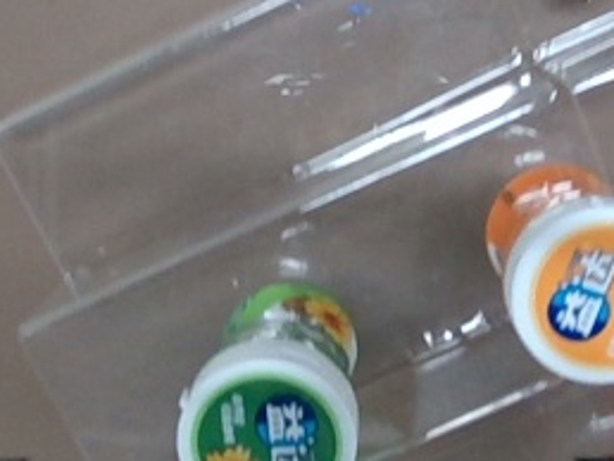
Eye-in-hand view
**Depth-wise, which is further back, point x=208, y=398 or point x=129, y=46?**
point x=129, y=46

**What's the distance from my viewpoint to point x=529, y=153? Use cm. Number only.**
42.4

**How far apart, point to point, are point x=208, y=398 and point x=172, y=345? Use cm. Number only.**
18.1

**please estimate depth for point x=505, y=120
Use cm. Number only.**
42.2

